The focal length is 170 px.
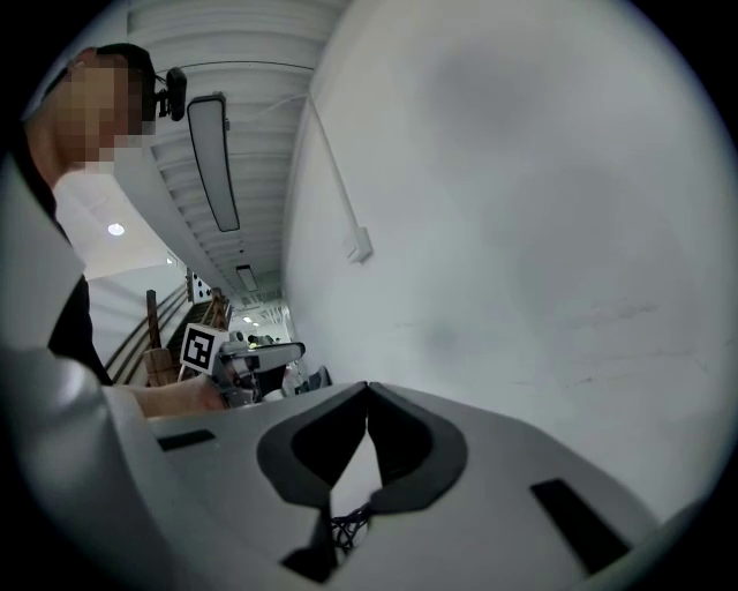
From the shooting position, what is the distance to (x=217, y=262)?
2.222 m

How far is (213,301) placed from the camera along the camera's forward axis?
2.330 metres

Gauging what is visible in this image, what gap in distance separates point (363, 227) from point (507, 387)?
0.523m

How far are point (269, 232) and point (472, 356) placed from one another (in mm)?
2592

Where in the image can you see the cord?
(345,531)

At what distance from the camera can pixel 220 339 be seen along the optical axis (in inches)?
8.29

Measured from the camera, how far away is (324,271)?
895 mm

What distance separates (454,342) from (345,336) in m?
0.608

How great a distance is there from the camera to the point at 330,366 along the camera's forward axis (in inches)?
50.14

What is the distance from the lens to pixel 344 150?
507mm

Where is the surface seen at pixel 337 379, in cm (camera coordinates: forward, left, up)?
(119.6, 24.1, -62.8)

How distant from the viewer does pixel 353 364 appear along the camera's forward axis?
2.752 ft

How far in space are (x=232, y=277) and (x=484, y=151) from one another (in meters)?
3.918

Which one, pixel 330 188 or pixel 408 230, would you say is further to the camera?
pixel 330 188

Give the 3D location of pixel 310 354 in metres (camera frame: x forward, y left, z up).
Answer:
(2.017, 0.730, -0.751)

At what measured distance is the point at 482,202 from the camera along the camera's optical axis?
225mm

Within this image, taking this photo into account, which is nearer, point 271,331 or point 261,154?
point 261,154

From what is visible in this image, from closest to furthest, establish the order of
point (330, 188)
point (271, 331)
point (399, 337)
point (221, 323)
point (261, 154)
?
point (399, 337) < point (330, 188) < point (261, 154) < point (221, 323) < point (271, 331)
